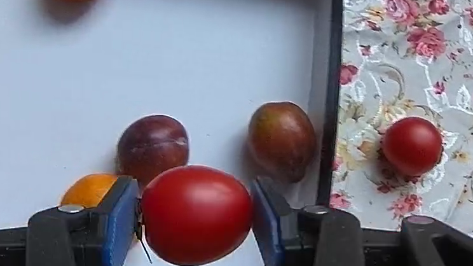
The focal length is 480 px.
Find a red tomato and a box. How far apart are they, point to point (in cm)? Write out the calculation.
Red tomato: pixel (198, 212), depth ~ 12.7 cm
Box: pixel (212, 22), depth ~ 27.5 cm
Offset in the image plane ~ 6.9 cm
Depth offset = 27.5 - 12.7 = 14.8 cm
Distance = sqrt(offset in the image plane**2 + depth offset**2) = sqrt(6.9**2 + 14.8**2) = 16.3 cm
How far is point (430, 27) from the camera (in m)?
0.289
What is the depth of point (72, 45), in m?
0.264
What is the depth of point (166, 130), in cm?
22.9
